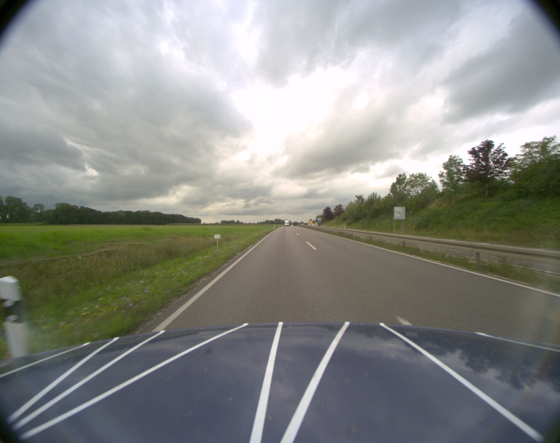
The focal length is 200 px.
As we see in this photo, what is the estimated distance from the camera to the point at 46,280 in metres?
5.29

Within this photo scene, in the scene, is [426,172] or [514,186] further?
[426,172]

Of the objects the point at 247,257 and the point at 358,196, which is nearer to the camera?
the point at 247,257

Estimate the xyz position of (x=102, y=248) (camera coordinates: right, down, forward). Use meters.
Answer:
(-7.16, 0.99, 7.87)

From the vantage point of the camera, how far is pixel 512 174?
75.8 ft

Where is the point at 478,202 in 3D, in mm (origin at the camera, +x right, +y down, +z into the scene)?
(25581, -2707, 25476)

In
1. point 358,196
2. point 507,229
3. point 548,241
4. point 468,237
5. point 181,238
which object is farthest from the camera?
point 358,196

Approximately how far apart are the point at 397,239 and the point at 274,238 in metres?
11.0

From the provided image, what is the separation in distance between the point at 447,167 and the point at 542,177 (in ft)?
39.8

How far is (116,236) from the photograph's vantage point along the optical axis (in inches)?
385

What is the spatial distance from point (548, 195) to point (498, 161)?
6976mm

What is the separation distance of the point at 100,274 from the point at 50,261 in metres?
1.44

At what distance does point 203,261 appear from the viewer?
28.1ft

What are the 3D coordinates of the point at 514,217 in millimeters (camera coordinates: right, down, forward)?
(22833, -628, 19260)

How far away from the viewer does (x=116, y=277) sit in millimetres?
6454

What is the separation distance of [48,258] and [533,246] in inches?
1100

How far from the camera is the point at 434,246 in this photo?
8033 millimetres

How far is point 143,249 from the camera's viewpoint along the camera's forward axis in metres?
9.36

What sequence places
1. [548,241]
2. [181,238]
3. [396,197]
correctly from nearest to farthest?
[181,238] < [548,241] < [396,197]

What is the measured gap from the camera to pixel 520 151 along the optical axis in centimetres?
2135

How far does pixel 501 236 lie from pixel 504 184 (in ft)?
42.1

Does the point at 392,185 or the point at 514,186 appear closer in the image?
the point at 514,186

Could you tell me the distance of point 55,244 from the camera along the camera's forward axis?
7.04 m
